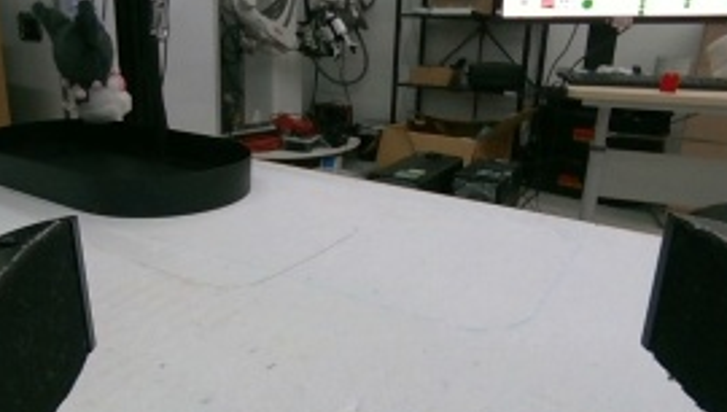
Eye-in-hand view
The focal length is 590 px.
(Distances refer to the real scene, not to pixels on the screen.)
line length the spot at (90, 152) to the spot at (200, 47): 1836 millimetres.
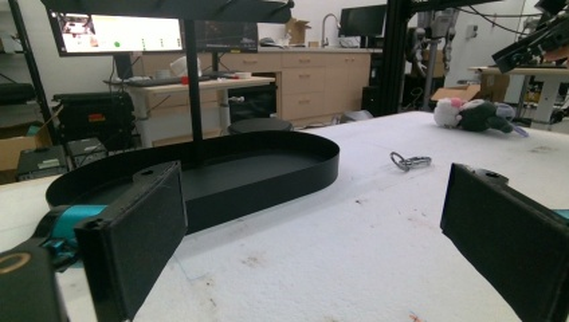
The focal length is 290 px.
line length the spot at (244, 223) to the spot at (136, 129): 2791 millimetres.
